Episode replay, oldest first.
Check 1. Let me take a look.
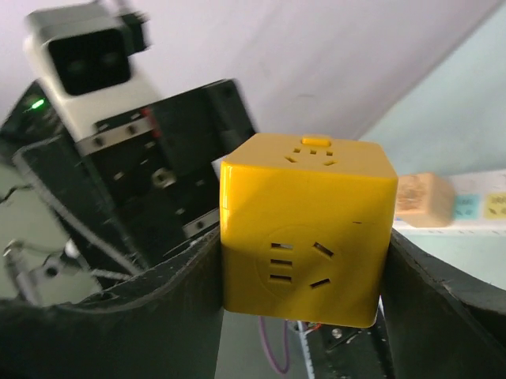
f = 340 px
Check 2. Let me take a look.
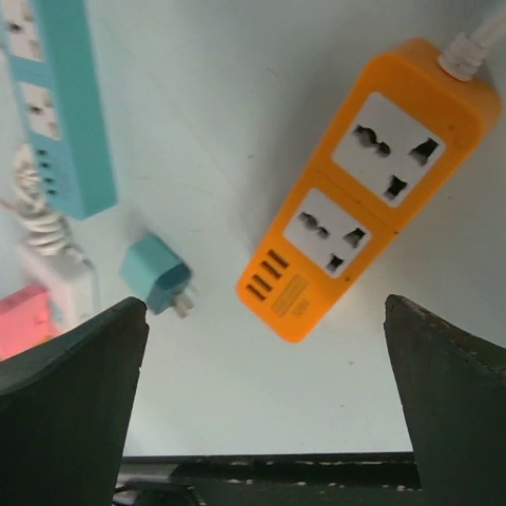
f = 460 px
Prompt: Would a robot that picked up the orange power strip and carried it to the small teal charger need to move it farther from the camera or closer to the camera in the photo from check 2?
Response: Farther.

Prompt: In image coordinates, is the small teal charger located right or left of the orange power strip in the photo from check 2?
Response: Left.

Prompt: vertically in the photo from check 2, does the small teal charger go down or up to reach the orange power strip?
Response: Up.

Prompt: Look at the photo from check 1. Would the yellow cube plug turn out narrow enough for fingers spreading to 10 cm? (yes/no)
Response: Yes.

